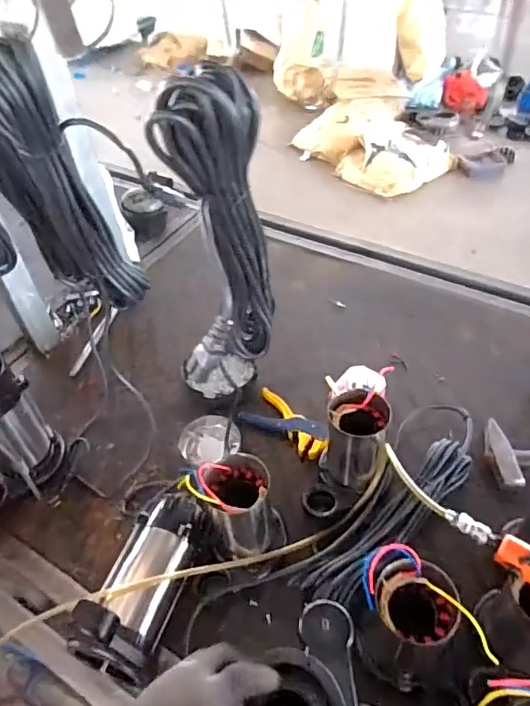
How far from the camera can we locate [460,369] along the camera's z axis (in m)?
1.07

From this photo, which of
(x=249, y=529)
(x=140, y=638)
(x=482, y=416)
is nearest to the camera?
(x=140, y=638)

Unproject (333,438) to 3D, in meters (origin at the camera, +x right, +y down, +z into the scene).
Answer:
(0.104, 0.129, 0.808)

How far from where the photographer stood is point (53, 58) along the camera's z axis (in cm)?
91.8

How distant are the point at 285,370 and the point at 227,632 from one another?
47.9 centimetres

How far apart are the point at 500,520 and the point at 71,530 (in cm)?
69.2

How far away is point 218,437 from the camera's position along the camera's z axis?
967 millimetres

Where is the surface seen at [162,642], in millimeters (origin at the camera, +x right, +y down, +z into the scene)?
(-140, 396, 725)

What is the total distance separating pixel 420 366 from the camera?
1.09 meters

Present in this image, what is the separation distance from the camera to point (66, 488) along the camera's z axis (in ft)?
2.97

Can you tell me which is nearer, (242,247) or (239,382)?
(242,247)

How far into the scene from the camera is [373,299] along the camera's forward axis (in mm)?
1215

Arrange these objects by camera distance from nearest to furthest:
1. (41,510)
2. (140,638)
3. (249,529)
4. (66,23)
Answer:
(66,23), (140,638), (249,529), (41,510)

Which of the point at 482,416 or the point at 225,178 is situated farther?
the point at 482,416

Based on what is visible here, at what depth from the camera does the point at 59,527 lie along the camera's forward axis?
0.88 m

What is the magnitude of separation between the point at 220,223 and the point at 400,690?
60.8 centimetres

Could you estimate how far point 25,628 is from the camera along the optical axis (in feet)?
2.44

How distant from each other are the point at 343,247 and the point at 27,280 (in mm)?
747

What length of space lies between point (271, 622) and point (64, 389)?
59.1 centimetres

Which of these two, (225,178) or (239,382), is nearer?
(225,178)

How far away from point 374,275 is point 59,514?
0.83 m

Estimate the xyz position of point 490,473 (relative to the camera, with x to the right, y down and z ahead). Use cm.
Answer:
(36.8, 19.7, 86.9)

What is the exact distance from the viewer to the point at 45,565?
33.06 inches
